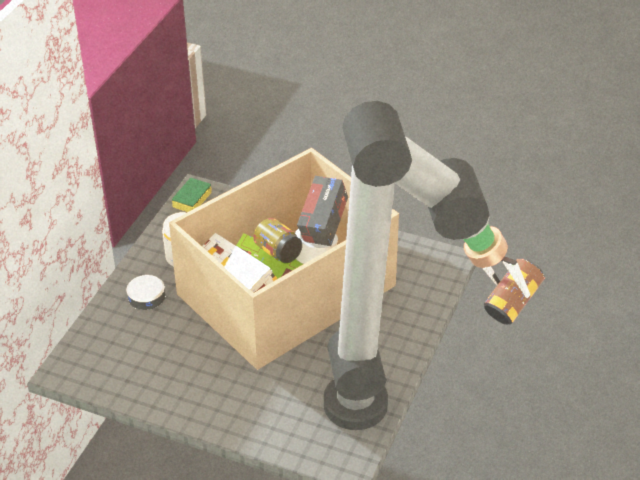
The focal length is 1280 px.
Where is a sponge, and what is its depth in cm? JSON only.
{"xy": [191, 195], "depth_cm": 313.3}
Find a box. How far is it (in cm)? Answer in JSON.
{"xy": [322, 210], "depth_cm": 276.9}
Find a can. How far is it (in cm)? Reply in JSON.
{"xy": [146, 292], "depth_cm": 287.8}
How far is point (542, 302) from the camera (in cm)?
417.1
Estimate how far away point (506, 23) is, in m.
5.38
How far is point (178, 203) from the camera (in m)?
3.12
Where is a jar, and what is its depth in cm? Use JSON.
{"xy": [278, 240], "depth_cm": 276.3}
